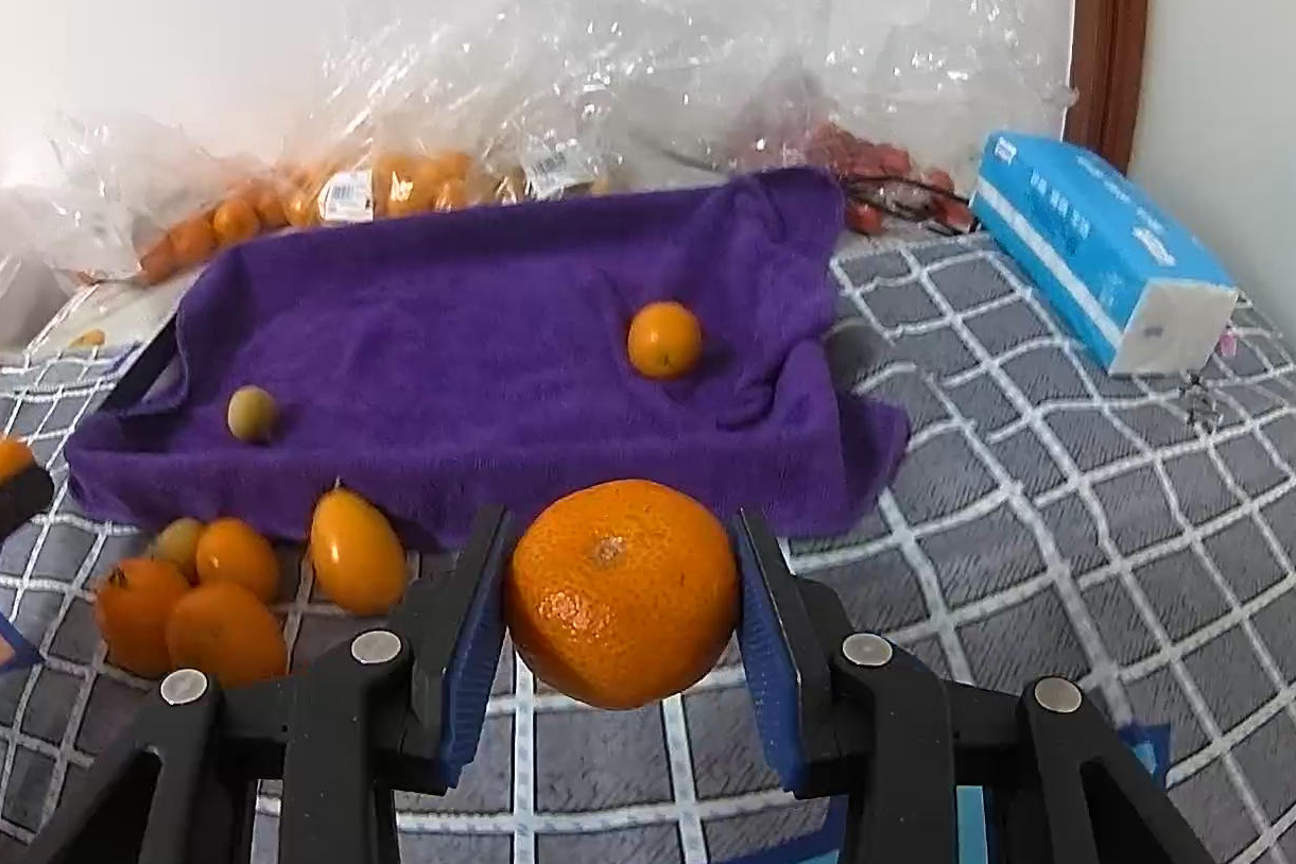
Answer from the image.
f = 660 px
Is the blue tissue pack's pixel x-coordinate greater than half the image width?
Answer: Yes.
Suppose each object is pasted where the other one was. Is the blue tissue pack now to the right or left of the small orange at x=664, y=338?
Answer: Left.
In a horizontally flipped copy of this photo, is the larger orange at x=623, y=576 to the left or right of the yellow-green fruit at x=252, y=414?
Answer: Left.
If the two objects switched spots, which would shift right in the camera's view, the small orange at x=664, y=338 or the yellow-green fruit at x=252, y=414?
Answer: The yellow-green fruit.
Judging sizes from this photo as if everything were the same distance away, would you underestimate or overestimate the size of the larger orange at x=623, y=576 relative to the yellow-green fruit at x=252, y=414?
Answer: Overestimate.
